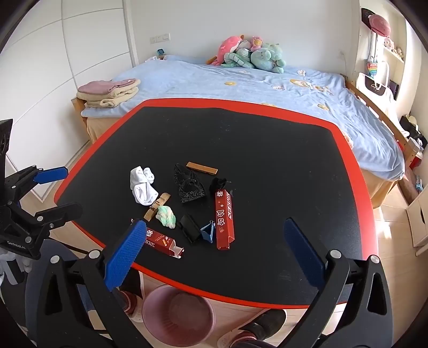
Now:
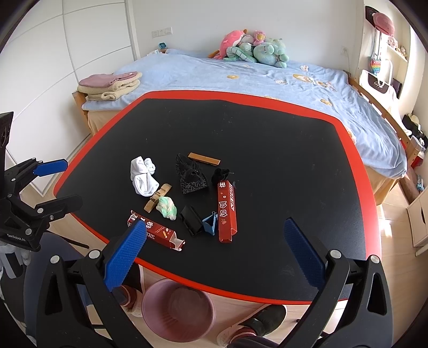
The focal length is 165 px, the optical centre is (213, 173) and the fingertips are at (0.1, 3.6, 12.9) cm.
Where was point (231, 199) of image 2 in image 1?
[229, 208]
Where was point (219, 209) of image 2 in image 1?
[217, 217]
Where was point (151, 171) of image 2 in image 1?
[151, 180]
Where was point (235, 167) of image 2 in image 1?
[232, 176]
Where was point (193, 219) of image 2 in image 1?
[191, 228]
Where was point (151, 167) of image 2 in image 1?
[150, 176]
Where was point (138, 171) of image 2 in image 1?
[138, 181]
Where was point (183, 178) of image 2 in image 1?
[181, 188]
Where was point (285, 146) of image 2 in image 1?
[282, 154]
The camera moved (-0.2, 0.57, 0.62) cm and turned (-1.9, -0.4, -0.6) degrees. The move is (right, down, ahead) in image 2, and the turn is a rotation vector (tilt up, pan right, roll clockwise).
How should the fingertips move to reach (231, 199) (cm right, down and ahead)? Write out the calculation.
Same point in image 1: (229, 208)
Lens distortion: small
Corrected for the turn = (229, 208) rotated by (1.9, 0.4, 0.6) degrees = (230, 203)
Parallax in y = 203 - 199 = 4 px, too small to triangulate
Estimated depth ≈ 23.5 cm
Right of the camera = (x - centre x) · depth / focal length = (231 - 213) · 23.5 / 165 = 2.6 cm
Down from the camera = (y - centre y) · depth / focal length = (199 - 173) · 23.5 / 165 = 3.7 cm
Offset = (right, down, depth) - fingertips = (2.6, 3.7, 23.5) - (0.1, 3.6, 12.9) = (2.5, 0.1, 10.6) cm
Between the fingers? no
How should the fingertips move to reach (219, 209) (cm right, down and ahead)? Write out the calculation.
Same point in image 1: (217, 217)
Lens distortion: small
Corrected for the turn = (217, 217) rotated by (1.9, 0.4, 0.6) degrees = (218, 211)
Parallax in y = 211 - 209 = 2 px, too small to triangulate
Estimated depth ≈ 22.1 cm
Right of the camera = (x - centre x) · depth / focal length = (219 - 213) · 22.1 / 165 = 0.8 cm
Down from the camera = (y - centre y) · depth / focal length = (209 - 173) · 22.1 / 165 = 4.8 cm
Offset = (right, down, depth) - fingertips = (0.8, 4.8, 22.1) - (0.1, 3.6, 12.9) = (0.7, 1.2, 9.2) cm
Between the fingers? no
